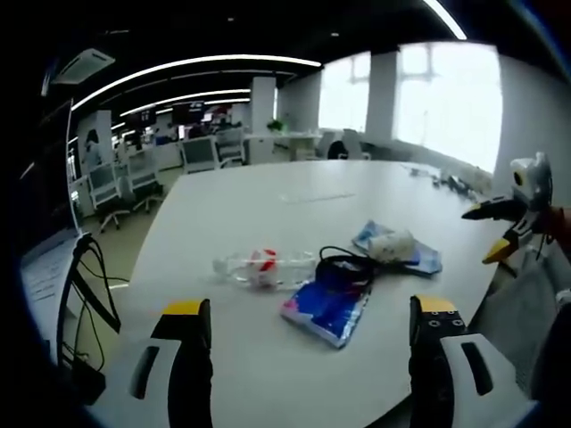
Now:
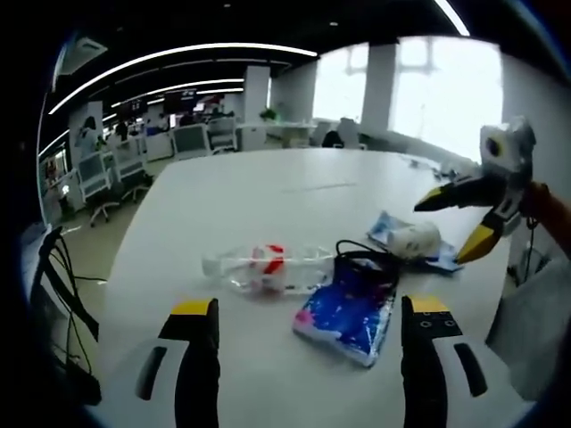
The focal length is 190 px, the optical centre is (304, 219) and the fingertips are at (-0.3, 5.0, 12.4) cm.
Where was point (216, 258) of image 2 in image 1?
[224, 259]
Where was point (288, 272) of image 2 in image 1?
[278, 271]
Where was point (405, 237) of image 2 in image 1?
[381, 243]
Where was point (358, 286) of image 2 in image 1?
[336, 283]
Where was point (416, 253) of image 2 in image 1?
[392, 257]
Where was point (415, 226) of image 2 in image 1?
[393, 234]
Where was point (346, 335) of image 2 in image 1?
[324, 322]
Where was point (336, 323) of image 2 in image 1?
[315, 311]
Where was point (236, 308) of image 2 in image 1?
[237, 299]
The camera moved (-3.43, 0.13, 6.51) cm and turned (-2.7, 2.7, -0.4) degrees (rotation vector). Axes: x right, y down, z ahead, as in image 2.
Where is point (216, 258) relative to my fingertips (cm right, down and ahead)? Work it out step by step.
Match in image 1: (224, 259)
Lens distortion: small
Corrected for the turn = (224, 259) rotated by (2.7, -2.7, 0.4) degrees = (214, 250)
Disparity in y = 250 - 258 = -8 px, too small to triangulate
Depth by eye ≈ 22.7 cm
Right of the camera ≈ -11.6 cm
Down from the camera ≈ 5.1 cm
From the fingertips = (right, down, depth) - fingertips = (-11.6, 5.1, 22.7) - (-0.3, 5.0, 12.4) = (-11.3, 0.1, 10.3) cm
Would the fingertips close on that exact spot? no
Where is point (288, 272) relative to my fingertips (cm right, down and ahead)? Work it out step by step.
Match in image 1: (278, 271)
Lens distortion: small
Corrected for the turn = (278, 271) rotated by (2.7, -2.7, 0.4) degrees = (269, 262)
Disparity in x = 269 - 288 = -19 px
Pixels from centre = 269 - 304 = -35 px
Depth = (focal length * move right - pixels from centre * move ahead) / disparity = (190 * (-3.43) - (-35) * 6.51) / (-19) = (-651.7 - (-227.85)) / (-19) = -423.85 / (-19) = 22.3 cm
Right of the camera ≈ -2.0 cm
Down from the camera ≈ 6.4 cm
From the fingertips = (right, down, depth) - fingertips = (-2.0, 6.4, 22.3) - (-0.3, 5.0, 12.4) = (-1.7, 1.4, 9.9) cm
Would the fingertips close on that exact spot? no
